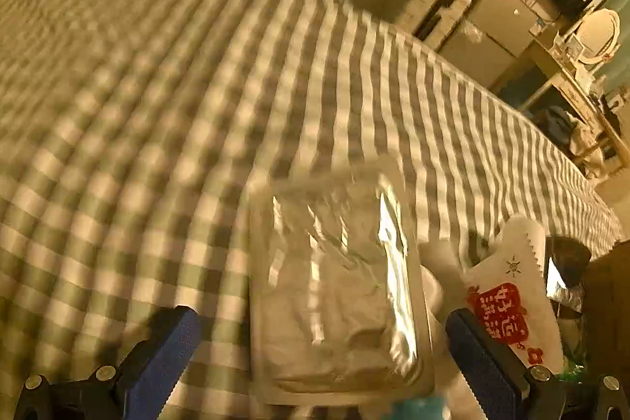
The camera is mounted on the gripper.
### Give your best guess for how wide the silvery foil packet is.
A) 6.4cm
B) 11.4cm
A) 6.4cm

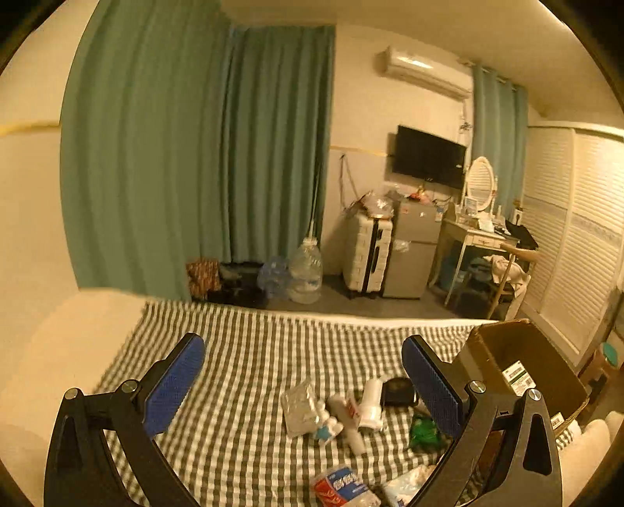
### Give your best guess for how wide the white bottle at pixel 306,263 is.
A) 14.1cm
B) 23.0cm
B) 23.0cm

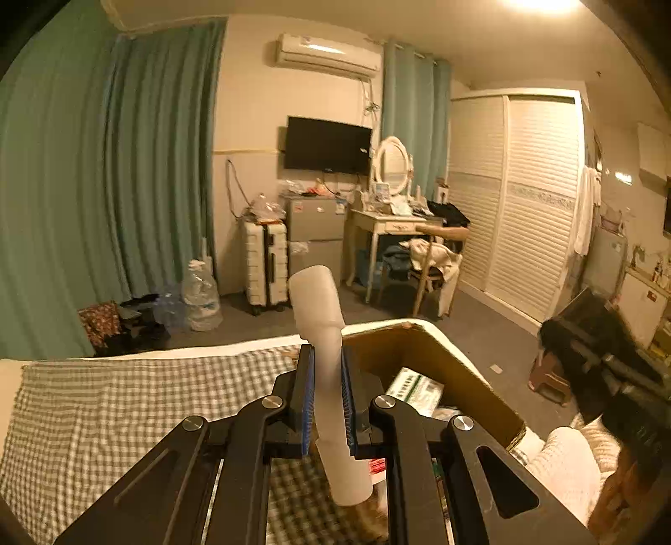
### Give your best guess for how wide the white suitcase is.
A) 27.2cm
B) 53.7cm
C) 13.8cm
A) 27.2cm

